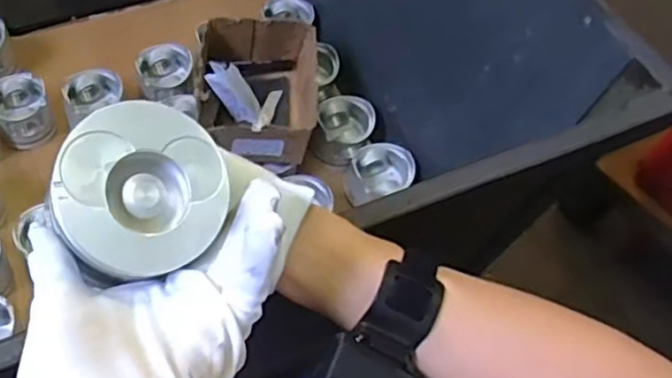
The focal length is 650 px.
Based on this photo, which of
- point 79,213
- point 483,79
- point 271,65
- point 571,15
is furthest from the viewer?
point 271,65

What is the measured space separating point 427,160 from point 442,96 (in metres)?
0.105

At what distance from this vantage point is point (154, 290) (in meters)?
0.325

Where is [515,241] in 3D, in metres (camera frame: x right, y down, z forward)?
(0.302, 0.091, 1.209)

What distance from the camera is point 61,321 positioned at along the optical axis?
277 millimetres

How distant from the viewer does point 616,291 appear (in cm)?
117.2

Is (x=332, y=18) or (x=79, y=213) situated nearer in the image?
(x=79, y=213)

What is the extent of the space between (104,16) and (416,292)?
3.230 ft

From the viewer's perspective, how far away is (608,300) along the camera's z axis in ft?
3.838

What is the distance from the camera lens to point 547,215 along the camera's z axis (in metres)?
1.212

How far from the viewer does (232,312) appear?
30.8 cm

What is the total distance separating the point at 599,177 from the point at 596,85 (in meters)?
0.567

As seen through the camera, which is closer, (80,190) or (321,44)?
(80,190)

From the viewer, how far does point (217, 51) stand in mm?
999

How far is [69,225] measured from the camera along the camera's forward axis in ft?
1.006

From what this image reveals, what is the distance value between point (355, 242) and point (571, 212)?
0.901 metres

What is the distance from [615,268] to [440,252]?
0.915 feet

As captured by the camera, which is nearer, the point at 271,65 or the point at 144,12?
the point at 271,65

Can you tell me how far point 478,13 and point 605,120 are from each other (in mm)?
262

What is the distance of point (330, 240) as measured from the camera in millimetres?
398

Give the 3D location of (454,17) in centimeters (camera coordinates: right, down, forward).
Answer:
(14.3, -21.7, 84.8)

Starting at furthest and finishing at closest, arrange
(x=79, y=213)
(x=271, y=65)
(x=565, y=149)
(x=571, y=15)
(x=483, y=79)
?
(x=271, y=65) → (x=483, y=79) → (x=571, y=15) → (x=565, y=149) → (x=79, y=213)

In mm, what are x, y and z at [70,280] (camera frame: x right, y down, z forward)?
(-132, 45, 303)
